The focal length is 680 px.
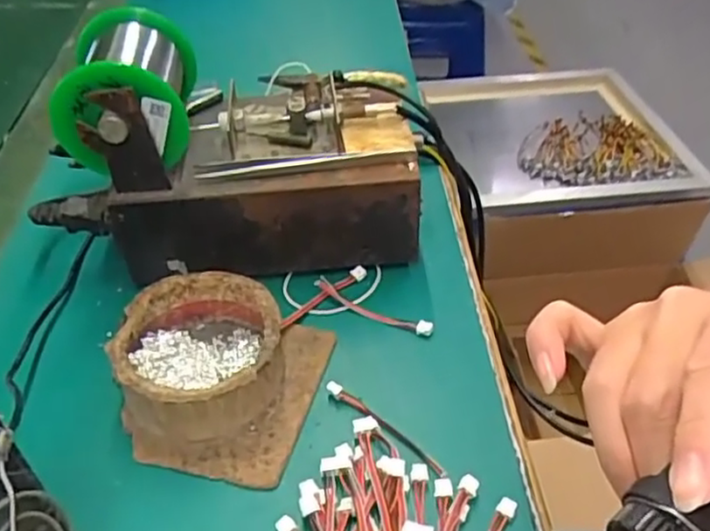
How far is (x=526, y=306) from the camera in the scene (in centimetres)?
116.7

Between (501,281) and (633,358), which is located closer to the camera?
(633,358)

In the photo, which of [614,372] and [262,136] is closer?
[614,372]

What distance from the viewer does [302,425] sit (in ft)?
1.123

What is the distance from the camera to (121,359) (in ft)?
1.069

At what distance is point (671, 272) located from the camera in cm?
119.6

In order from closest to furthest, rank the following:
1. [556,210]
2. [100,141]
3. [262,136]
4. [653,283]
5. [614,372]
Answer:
[614,372] < [100,141] < [262,136] < [556,210] < [653,283]

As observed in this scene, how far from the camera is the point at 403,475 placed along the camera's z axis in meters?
0.313

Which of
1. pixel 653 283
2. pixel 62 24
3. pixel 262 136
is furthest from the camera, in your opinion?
pixel 653 283

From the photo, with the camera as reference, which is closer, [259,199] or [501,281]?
[259,199]

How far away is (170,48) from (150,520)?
265mm

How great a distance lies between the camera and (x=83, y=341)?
1.291ft

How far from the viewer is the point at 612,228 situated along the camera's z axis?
1.093 metres

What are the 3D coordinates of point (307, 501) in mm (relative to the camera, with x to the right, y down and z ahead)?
(-21, 106, 303)

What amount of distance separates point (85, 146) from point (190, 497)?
0.626ft

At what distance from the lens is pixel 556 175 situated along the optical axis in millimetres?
1137

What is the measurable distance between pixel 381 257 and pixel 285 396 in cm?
11.3

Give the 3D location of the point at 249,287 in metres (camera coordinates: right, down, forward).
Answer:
(-0.057, 0.012, 0.362)

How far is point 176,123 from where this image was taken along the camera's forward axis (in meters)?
0.367

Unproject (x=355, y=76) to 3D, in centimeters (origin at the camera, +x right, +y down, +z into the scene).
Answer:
(0.0, -16.2, 57.9)

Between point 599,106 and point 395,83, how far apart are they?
0.903 m

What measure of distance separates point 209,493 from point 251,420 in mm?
40

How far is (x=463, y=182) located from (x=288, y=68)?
19.4 centimetres
